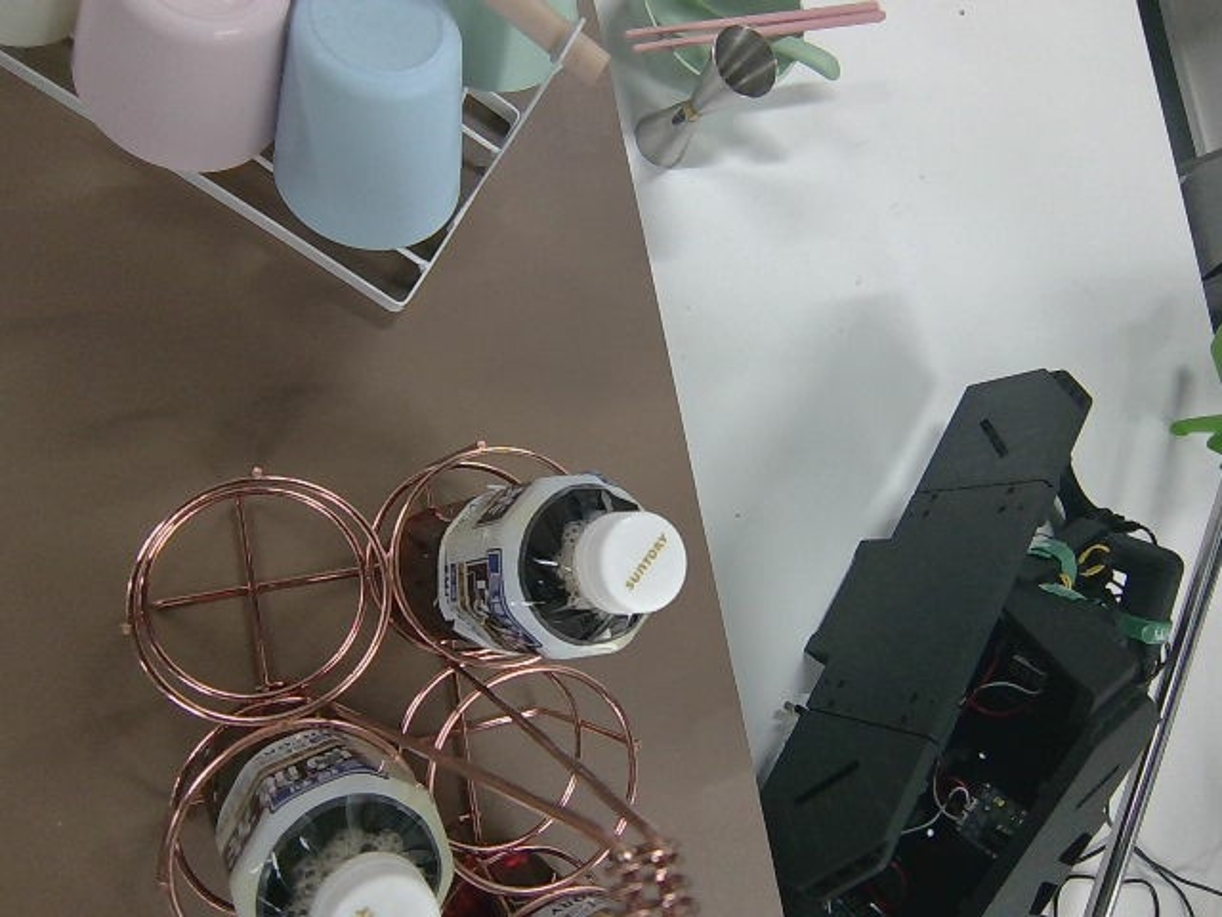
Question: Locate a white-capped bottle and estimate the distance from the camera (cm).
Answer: (x=575, y=562), 27.3 centimeters

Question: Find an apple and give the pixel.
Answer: I don't see the apple anywhere in the frame.

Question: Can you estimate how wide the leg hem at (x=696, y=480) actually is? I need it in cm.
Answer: I can't tell, because I don't see any leg hem.

